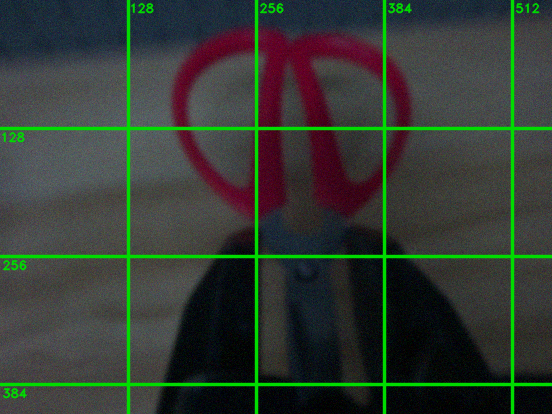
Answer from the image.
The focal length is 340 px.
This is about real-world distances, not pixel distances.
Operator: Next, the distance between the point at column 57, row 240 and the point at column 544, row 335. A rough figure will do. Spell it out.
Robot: Twenty-four centimetres
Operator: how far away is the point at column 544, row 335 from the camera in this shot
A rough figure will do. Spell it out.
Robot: Fifteen centimetres
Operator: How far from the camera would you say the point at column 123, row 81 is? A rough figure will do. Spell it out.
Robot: Twenty-two centimetres
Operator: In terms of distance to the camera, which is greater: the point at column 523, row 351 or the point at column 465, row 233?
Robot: The point at column 465, row 233
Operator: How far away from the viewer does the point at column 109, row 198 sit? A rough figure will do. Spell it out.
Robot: Eighteen centimetres
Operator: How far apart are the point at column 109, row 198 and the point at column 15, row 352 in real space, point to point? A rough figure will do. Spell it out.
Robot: Eight centimetres
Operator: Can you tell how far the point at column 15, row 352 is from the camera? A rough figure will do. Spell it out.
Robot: Fifteen centimetres
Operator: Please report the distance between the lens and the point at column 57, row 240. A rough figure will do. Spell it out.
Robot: Seventeen centimetres
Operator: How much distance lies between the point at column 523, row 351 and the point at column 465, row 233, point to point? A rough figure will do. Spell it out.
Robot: Six centimetres
